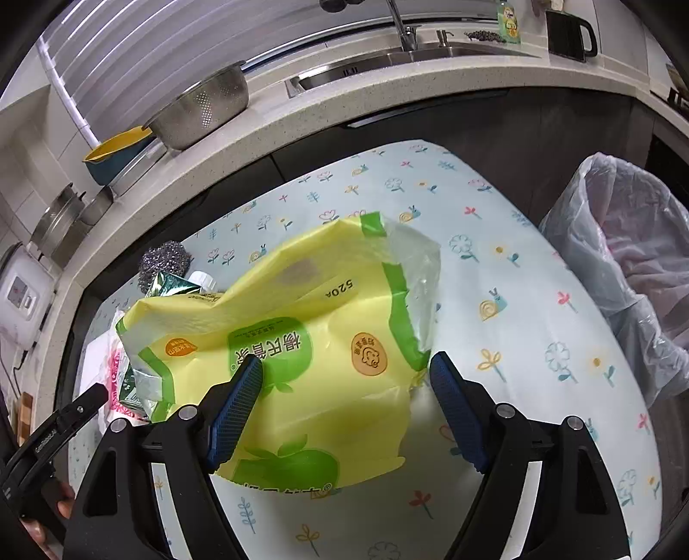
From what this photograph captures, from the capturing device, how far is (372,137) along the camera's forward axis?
1.090 ft

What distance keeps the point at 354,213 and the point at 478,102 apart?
322 millimetres

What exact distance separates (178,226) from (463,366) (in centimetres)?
41.8

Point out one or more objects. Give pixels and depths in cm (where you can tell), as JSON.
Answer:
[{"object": "yellow-and-green plastic wrapper", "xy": [301, 344], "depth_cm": 11.9}, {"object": "clear liner", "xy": [624, 275]}, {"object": "sink", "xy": [387, 60]}]

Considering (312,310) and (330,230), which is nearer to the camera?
(330,230)

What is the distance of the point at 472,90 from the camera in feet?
0.925

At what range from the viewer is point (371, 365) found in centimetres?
10.5

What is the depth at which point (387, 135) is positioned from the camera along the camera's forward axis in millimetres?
336

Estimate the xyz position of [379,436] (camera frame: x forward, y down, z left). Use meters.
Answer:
(0.095, 0.059, -0.013)

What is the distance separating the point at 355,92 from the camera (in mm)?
274

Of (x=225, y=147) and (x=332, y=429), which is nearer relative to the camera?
(x=332, y=429)

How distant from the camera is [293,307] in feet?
0.386

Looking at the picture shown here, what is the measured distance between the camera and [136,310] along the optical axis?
0.103 meters

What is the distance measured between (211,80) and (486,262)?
21.27 inches

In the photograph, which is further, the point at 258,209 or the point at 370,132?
the point at 370,132

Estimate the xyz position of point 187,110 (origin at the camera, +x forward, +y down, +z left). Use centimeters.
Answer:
(35.6, -34.2, 30.5)

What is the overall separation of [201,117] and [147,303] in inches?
18.85

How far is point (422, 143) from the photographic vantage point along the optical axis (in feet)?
0.870
